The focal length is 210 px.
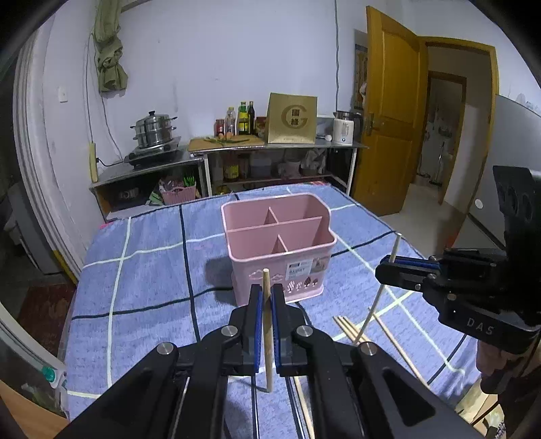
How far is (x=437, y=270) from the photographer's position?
0.382ft

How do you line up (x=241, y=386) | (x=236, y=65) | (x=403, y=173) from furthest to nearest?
(x=403, y=173) > (x=236, y=65) > (x=241, y=386)

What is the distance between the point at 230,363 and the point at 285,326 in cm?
2.8

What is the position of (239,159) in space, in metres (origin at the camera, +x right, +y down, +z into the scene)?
(-0.212, -0.562, 1.439)

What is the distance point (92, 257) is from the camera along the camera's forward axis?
379 mm

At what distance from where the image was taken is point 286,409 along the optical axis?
187mm

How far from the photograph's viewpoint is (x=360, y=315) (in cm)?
29.4

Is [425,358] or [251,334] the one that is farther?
[425,358]

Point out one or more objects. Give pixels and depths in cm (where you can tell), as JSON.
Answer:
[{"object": "pale chopstick", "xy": [394, 249]}, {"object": "tablecloth", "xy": [148, 270], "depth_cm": 36.2}, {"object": "pink basket", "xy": [280, 270], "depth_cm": 27.4}, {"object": "wooden chopstick", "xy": [266, 331]}]

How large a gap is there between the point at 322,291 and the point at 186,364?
0.304 meters

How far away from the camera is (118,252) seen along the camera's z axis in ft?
1.307

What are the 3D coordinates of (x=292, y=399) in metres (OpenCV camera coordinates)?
(0.030, 0.203, 0.198)

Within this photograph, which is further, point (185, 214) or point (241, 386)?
point (185, 214)

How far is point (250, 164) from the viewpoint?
4.853 feet

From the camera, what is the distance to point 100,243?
41.7 centimetres

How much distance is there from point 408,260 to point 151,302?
36.8 centimetres

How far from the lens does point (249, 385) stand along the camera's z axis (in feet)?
0.699

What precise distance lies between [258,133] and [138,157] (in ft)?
2.779
